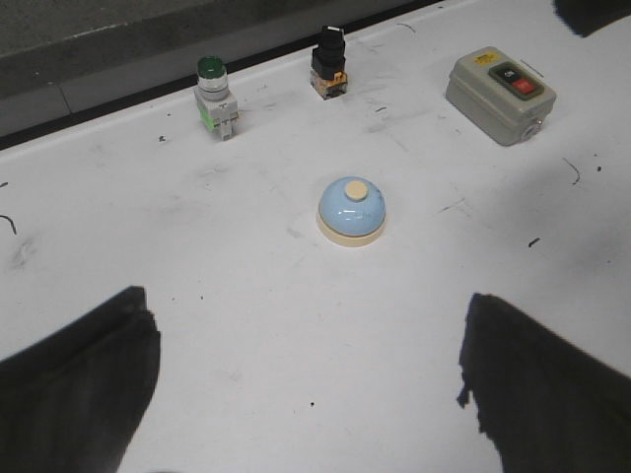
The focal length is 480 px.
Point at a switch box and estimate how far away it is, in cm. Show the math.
Position in the image: (496, 94)
Endpoints: (455, 63), (540, 127)
Apparent size = √((540 − 455)² + (127 − 63)²) = 106 px
True size ≈ 11.0 cm
Distance = focal length × true size / apparent size = 480 × 11.0 / 106 = 49.8 cm
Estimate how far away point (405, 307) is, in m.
0.394
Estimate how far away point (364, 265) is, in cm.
41.5
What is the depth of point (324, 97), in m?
0.535
